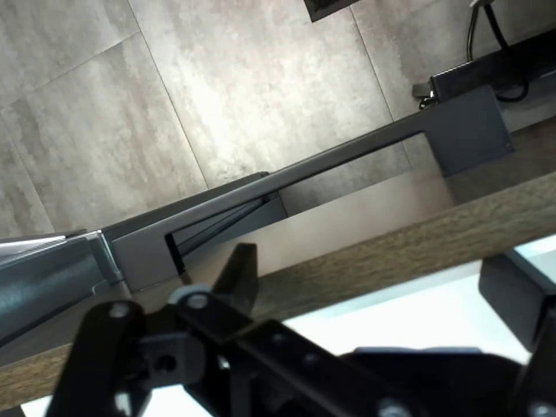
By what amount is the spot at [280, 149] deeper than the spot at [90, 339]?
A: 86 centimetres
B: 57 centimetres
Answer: A
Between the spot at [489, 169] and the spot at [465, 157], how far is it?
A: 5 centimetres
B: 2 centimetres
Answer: B
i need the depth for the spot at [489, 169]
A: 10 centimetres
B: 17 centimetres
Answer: B
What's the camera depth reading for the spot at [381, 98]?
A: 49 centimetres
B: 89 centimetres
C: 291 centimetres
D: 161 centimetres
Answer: B
